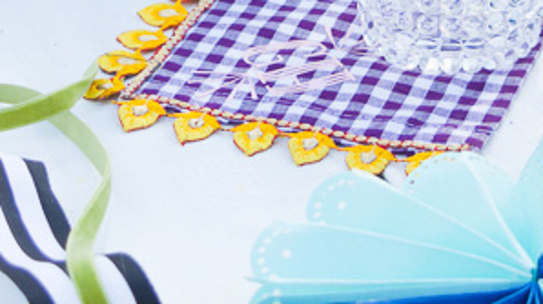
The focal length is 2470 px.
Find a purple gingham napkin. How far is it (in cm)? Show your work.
Pixel: (317, 70)
Edge pixels: (175, 40), (507, 106)
Span in pixels = sqrt((507 - 175)^2 + (106 - 40)^2) = 338 px
Physical span: about 11.8 cm
Distance from the camera = focal length * physical span / span in pixels = 2470 * 11.8 / 338 = 86.2 cm
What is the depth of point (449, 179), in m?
0.764
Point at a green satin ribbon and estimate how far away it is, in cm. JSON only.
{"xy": [81, 135], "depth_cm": 81.3}
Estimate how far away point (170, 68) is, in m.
0.864
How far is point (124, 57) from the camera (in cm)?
86.6
